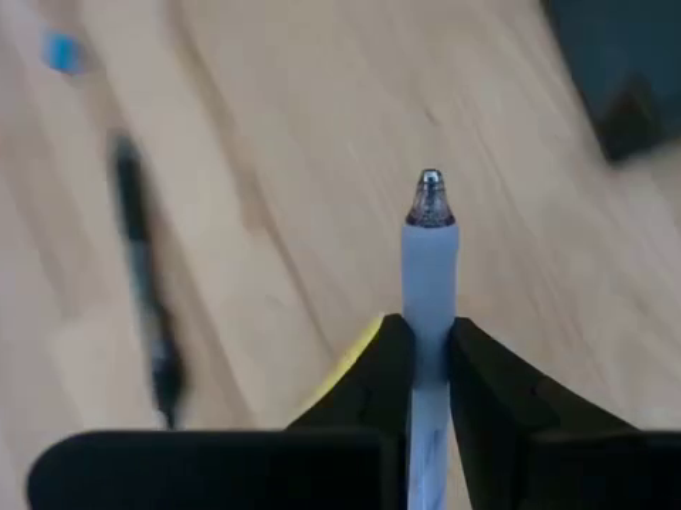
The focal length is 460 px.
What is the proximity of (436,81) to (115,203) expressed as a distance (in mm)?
162

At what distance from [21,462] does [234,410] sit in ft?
0.427

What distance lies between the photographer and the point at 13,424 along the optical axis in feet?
0.831

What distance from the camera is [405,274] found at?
3.82 inches

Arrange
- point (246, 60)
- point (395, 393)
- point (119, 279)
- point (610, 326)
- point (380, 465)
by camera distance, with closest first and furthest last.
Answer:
point (380, 465) → point (395, 393) → point (610, 326) → point (246, 60) → point (119, 279)

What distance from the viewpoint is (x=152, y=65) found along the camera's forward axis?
0.225 m

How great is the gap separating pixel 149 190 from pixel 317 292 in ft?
0.317

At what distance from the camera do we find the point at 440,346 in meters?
0.095

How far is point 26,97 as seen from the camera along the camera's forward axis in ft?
0.819

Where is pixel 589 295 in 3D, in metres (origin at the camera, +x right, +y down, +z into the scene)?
(0.093, 0.015, 0.162)

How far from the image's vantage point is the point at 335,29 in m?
0.195

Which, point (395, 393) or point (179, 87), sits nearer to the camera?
point (395, 393)

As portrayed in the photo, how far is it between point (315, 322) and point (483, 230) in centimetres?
8.0

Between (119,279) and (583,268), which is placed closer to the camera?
(583,268)

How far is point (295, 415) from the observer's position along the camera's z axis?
201 mm

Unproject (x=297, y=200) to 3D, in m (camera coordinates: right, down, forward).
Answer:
(-0.018, -0.024, 0.201)

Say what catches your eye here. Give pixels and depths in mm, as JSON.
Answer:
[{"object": "bluish pen", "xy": [427, 269], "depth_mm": 93}]

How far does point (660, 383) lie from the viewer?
154 mm
